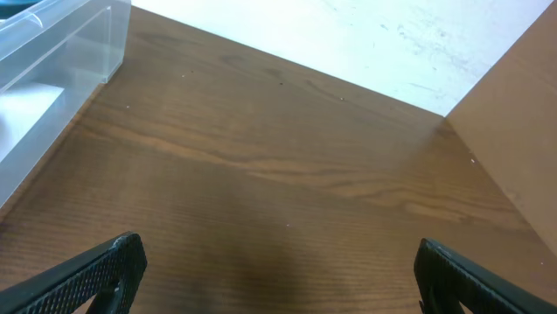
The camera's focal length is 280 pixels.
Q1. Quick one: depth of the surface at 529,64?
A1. The camera is 53.8 centimetres from the surface at 529,64.

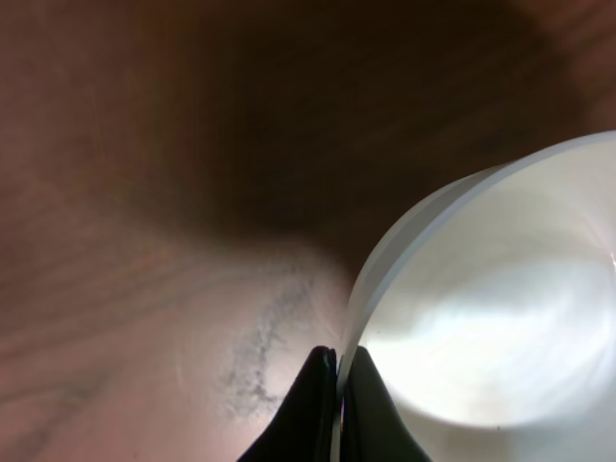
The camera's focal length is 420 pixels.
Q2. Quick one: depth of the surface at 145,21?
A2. The camera is 14.2 centimetres from the surface at 145,21.

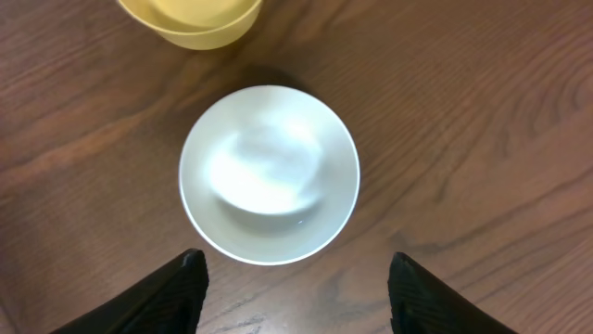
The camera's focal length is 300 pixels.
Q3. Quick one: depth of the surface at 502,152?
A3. The camera is 26.3 centimetres from the surface at 502,152.

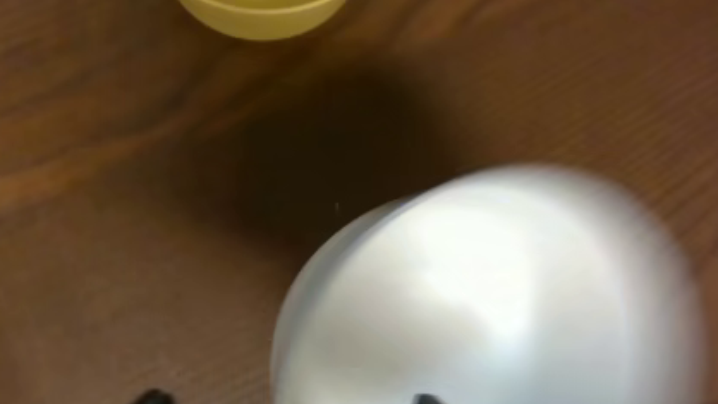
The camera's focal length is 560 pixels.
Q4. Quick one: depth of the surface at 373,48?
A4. The camera is 28.6 centimetres from the surface at 373,48.

